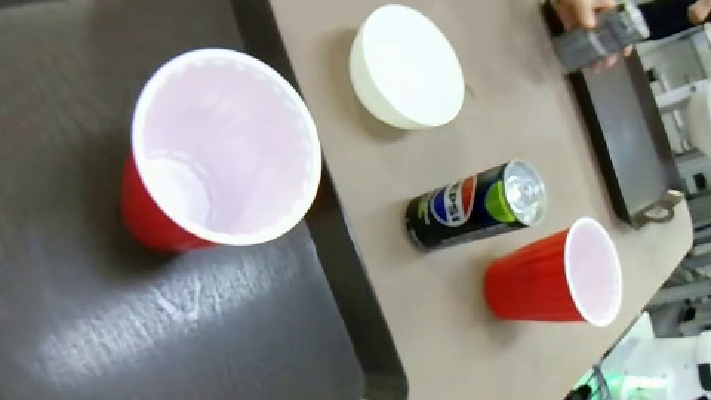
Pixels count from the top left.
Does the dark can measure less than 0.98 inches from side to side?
No
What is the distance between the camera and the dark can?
16.1 inches
